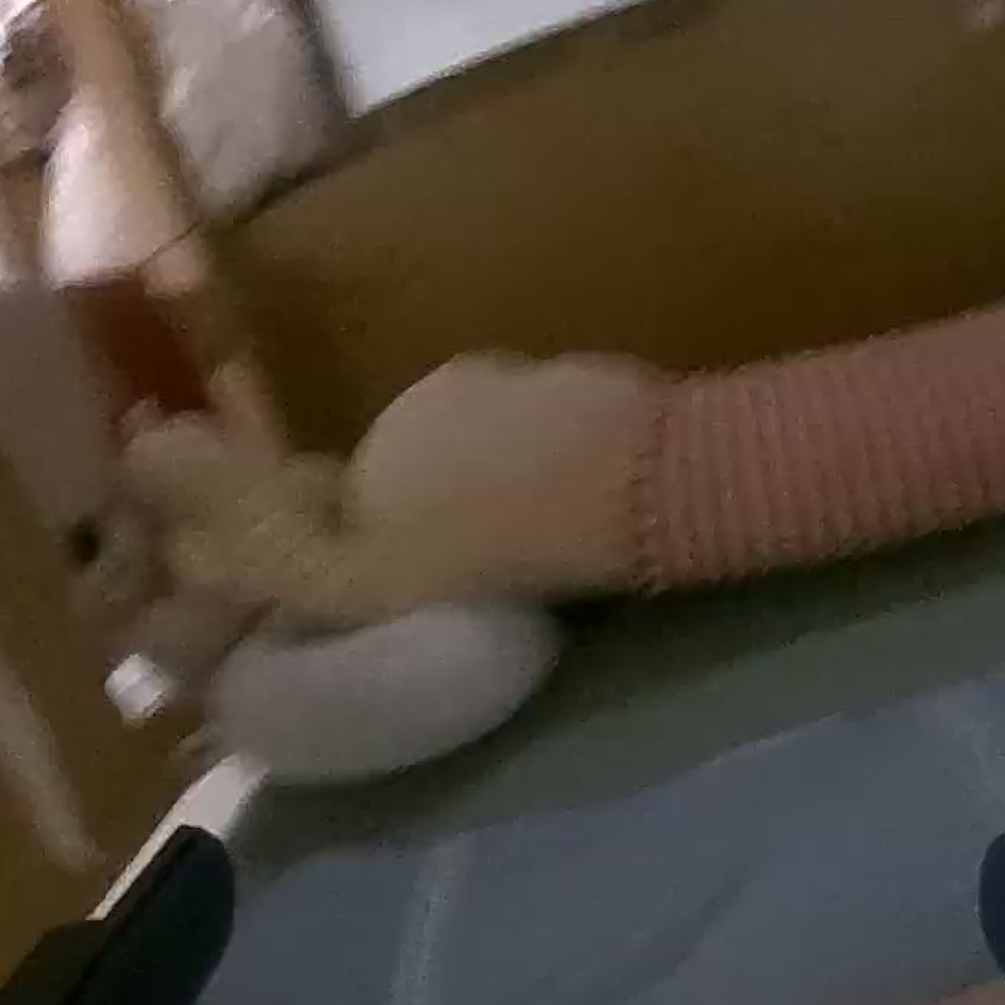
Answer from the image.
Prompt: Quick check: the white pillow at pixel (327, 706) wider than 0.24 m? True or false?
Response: false

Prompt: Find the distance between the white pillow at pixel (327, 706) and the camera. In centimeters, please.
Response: 61.6 cm

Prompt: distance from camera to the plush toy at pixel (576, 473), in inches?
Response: 26.0 in

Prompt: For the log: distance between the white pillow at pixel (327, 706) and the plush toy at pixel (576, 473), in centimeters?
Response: 24.3 cm

